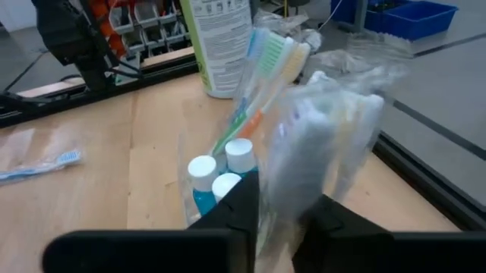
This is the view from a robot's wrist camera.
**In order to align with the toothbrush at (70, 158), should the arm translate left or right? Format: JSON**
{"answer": "left"}

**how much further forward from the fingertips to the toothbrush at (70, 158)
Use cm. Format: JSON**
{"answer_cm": 23.5}

